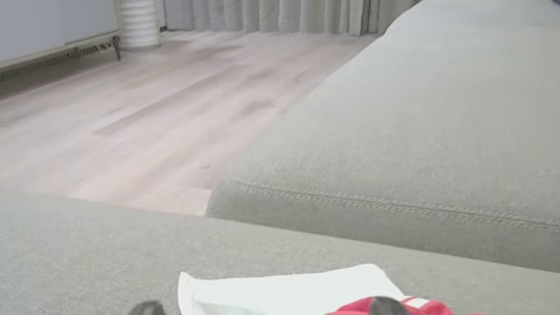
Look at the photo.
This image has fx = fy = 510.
camera depth of the spot at (146, 164):
5.2 feet
the spot at (388, 167) depth (from camera):
1.9 feet
the spot at (381, 279) depth (from camera):
1.0 feet
the spot at (263, 264) range from camera:
1.1 feet
